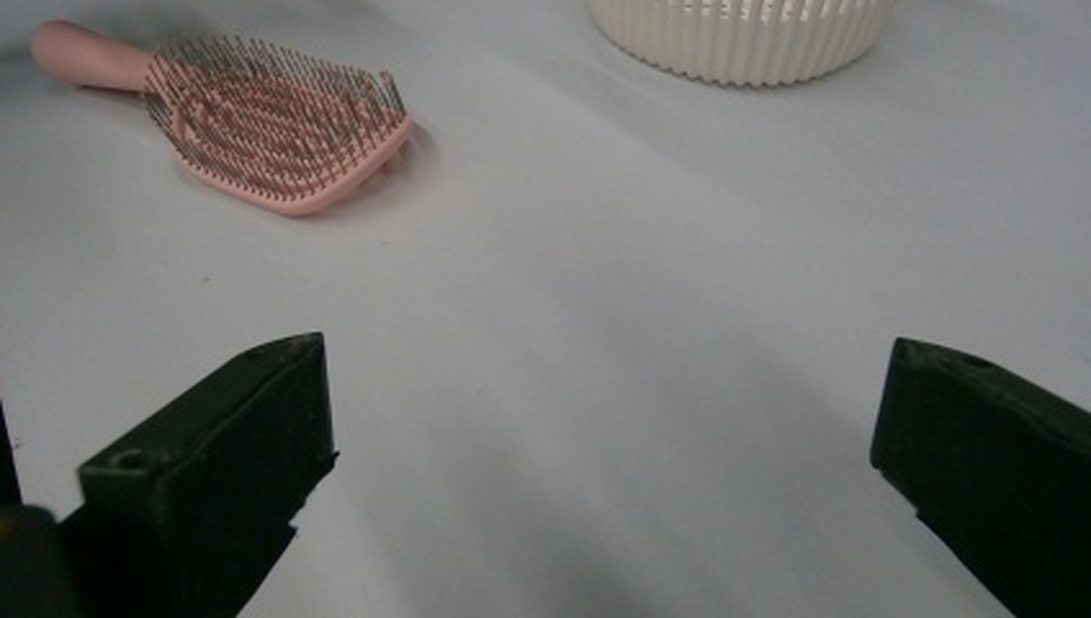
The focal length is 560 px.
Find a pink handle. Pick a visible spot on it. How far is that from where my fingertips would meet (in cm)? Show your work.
Where the fingertips would meet: at (588, 341), depth ~ 11.2 cm
Pink handle: at (81, 57), depth ~ 27.9 cm
Ahead = object depth - fingertip depth = 27.9 - 11.2 = 16.7 cm
Right of the fingertips ~ -24.2 cm
Down from the fingertips ~ -13.2 cm
Total distance = sqrt(ahead**2 + right**2 + down**2) = sqrt(16.7**2 + (-24.2)**2 + (-13.2)**2) = 32.2 cm
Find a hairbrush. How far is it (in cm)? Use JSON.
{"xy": [281, 122], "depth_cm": 24.3}
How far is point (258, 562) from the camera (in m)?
0.07
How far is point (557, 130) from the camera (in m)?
0.24
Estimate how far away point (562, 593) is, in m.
0.14
